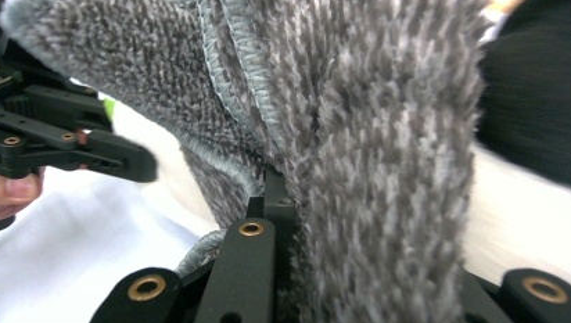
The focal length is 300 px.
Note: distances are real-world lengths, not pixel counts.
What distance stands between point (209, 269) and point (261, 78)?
0.055m

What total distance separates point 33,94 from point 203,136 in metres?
0.135

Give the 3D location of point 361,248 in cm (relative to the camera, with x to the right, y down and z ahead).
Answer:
(1.6, 1.9, 6.4)

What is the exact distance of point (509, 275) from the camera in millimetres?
63

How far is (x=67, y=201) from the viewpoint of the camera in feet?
1.016

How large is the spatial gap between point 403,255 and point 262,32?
0.234ft

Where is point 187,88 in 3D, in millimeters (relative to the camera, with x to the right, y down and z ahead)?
(-37, -28, 115)

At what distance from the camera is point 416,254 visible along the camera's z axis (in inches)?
2.27

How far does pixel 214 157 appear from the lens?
0.409 ft

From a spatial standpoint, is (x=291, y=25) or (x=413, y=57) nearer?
(x=413, y=57)

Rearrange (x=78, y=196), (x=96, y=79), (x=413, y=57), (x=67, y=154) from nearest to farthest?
(x=413, y=57)
(x=96, y=79)
(x=67, y=154)
(x=78, y=196)

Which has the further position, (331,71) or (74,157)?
(74,157)

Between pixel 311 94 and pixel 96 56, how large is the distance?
0.077m

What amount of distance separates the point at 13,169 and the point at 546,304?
0.693 feet

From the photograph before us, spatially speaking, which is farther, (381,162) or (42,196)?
(42,196)

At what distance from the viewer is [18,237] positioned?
0.993ft

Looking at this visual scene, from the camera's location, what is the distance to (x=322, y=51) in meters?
0.078

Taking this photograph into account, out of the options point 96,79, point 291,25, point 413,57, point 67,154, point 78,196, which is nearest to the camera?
point 413,57

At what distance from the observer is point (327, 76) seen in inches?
2.99

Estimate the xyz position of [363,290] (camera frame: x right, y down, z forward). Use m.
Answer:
(0.016, 0.027, 0.062)

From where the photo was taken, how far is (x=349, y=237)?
0.066 m

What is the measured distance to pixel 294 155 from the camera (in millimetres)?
86

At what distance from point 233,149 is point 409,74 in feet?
0.245
